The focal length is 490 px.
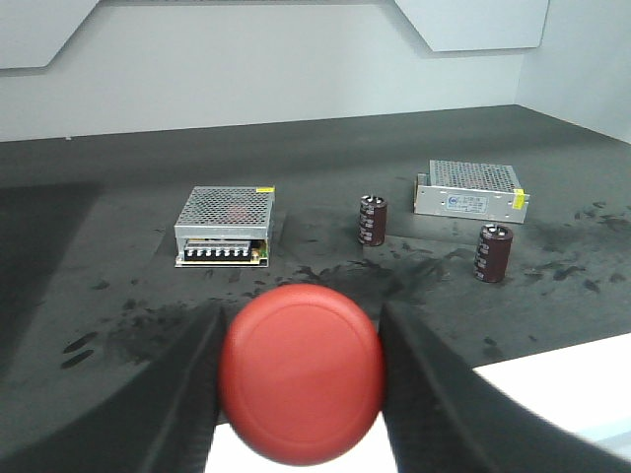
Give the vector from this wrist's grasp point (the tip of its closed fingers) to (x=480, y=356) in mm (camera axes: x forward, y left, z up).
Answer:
(268, -139, -82)

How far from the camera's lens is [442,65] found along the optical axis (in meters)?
1.060

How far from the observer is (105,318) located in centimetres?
43.0

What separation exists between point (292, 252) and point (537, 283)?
0.248 m

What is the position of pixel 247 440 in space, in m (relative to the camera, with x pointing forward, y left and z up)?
(0.100, 0.012, -0.046)

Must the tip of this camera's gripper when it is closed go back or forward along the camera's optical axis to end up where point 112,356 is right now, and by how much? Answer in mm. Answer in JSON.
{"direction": "forward", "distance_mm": 267}

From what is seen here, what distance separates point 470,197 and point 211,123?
0.565 m

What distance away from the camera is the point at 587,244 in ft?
1.805

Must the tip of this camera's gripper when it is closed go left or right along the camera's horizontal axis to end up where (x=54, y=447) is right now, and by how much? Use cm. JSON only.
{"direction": "left", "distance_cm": 3.2}

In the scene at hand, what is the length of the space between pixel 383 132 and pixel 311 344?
2.876ft

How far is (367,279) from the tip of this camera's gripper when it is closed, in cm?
37.2

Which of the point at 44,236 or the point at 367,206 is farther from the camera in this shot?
the point at 44,236

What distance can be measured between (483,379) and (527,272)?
46.2cm

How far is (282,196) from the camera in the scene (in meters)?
0.671

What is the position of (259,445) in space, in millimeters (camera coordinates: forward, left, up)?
(99, 9, -47)

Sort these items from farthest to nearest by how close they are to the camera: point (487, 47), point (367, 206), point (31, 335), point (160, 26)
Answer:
point (487, 47), point (160, 26), point (367, 206), point (31, 335)

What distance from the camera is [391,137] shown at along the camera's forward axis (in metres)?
0.915

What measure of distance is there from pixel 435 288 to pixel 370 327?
388 mm

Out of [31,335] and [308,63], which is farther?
[308,63]

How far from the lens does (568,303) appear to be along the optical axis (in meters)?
0.452

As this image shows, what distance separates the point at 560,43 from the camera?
1015mm

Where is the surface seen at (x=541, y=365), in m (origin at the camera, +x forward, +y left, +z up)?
(0.349, -0.168, -0.106)

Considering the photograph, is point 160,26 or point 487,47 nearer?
point 160,26

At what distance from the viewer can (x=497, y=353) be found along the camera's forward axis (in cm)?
39.3

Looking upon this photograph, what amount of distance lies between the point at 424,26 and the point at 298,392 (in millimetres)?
1012

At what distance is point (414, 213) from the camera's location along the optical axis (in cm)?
62.1

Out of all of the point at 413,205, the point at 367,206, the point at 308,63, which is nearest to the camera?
the point at 367,206
